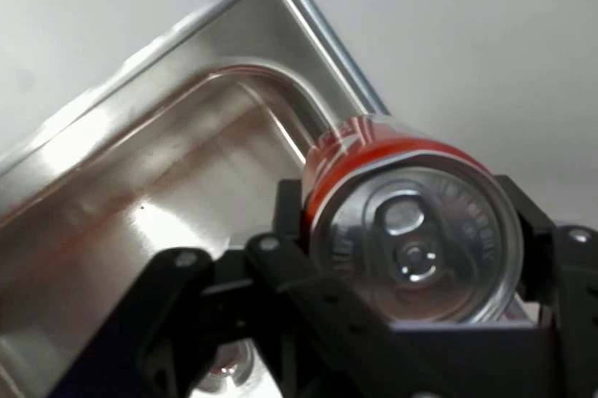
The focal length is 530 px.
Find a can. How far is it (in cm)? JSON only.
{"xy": [412, 221], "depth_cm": 14.2}
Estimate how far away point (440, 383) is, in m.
0.07
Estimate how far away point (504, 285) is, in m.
0.14
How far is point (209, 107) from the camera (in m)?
0.32
